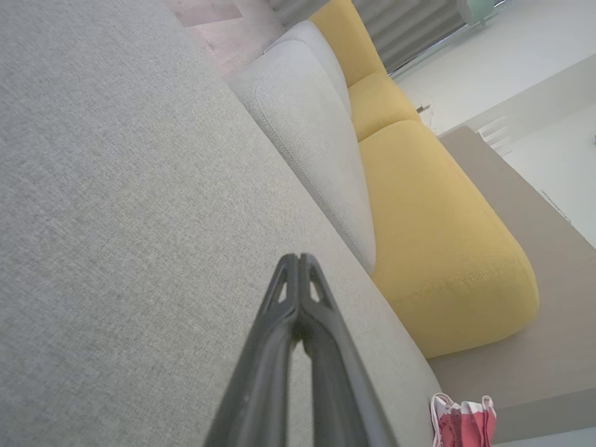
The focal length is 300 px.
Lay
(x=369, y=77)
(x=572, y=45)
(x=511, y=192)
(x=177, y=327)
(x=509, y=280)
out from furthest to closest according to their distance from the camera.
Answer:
(x=369, y=77) > (x=572, y=45) > (x=511, y=192) > (x=509, y=280) > (x=177, y=327)

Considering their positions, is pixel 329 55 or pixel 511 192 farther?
pixel 329 55

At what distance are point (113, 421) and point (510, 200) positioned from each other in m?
1.44

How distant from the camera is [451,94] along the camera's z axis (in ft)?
7.16

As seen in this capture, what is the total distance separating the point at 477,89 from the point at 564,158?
75.2 cm

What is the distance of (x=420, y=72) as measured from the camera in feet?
9.49

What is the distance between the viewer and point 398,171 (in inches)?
47.90

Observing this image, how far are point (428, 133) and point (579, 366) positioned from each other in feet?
3.48

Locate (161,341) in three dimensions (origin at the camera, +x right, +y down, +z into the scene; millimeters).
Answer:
(-75, 64, 161)

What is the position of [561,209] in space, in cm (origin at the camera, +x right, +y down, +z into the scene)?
(119.6, -6.4, 135.0)

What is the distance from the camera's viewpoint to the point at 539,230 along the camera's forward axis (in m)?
1.04

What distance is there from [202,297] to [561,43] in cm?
260.5

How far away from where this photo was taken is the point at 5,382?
107mm

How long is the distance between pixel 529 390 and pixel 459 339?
194mm

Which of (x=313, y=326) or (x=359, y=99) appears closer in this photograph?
(x=313, y=326)

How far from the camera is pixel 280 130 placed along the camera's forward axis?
23.93 inches

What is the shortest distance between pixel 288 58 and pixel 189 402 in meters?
1.00

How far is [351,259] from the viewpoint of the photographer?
489mm

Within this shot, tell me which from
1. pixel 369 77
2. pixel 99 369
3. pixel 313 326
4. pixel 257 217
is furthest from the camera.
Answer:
pixel 369 77

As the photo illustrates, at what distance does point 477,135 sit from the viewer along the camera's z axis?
5.461 ft

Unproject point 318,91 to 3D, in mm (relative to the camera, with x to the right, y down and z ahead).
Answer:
(67, -437, 1024)

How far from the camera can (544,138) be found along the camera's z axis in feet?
5.66

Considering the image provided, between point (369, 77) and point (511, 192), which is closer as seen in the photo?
point (511, 192)
